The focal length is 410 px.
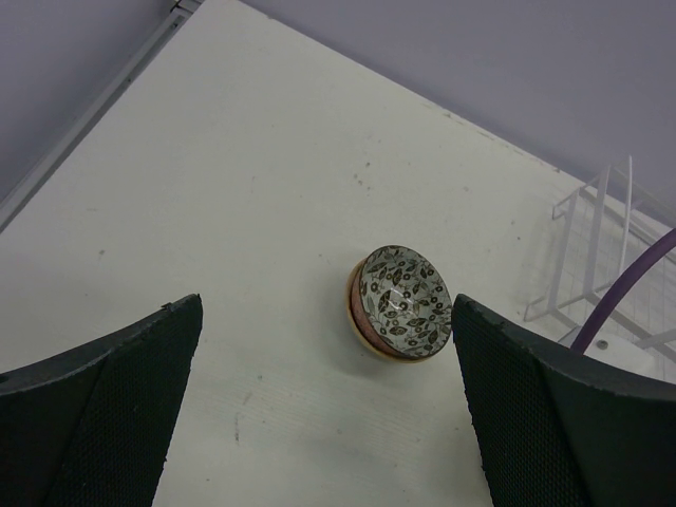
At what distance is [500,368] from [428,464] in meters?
0.365

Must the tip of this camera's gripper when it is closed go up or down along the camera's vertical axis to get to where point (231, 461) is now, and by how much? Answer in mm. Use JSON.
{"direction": "down", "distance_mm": 151}

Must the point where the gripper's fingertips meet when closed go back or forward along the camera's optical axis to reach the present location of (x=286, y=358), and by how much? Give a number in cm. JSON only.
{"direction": "forward", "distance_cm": 26.1}

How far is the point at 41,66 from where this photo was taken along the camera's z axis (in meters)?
0.412

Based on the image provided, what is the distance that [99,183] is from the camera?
0.423 m

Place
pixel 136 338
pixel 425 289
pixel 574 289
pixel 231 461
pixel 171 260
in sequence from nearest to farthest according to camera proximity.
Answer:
pixel 136 338 < pixel 231 461 < pixel 171 260 < pixel 425 289 < pixel 574 289

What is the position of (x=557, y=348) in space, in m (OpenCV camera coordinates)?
(0.048, 0.020, 0.092)

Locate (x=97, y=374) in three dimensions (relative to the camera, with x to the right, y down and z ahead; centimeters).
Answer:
(-5.5, 2.6, 9.1)

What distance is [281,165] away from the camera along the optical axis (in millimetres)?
520

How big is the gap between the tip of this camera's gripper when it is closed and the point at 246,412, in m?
0.266

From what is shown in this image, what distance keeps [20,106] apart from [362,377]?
0.438 m

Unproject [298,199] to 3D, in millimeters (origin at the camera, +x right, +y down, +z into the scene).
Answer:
(-57, -71, 505)

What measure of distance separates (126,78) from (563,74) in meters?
0.632

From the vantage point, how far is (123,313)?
37.4cm

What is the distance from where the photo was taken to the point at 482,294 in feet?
1.781

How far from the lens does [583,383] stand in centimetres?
6.9

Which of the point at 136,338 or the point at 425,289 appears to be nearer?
the point at 136,338

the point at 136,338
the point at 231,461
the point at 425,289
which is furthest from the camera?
the point at 425,289

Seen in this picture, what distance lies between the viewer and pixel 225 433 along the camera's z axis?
35.9 cm

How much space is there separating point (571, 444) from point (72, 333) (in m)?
0.395

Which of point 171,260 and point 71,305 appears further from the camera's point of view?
point 171,260

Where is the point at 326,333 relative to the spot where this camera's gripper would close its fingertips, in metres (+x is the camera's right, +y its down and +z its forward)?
(-0.011, 0.057, 0.289)

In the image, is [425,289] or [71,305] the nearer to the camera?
[71,305]

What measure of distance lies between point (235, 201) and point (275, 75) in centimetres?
23.3

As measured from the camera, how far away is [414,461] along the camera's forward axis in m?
0.408

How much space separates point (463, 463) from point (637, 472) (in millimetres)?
422

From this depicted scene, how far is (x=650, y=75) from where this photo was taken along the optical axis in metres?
0.611
